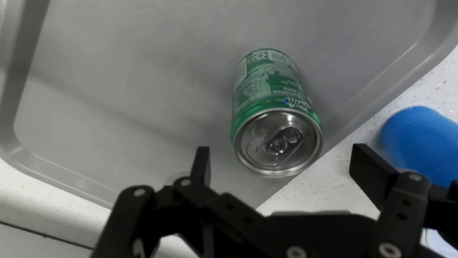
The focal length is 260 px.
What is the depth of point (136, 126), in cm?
28.0
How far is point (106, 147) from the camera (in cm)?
29.8
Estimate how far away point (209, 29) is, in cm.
22.0
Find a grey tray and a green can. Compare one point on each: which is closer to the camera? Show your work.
Grey tray: at (116, 78), depth ~ 24.9 cm
Green can: at (276, 129), depth ~ 15.2 cm
Comparison: 15.2 < 24.9
Closer: green can
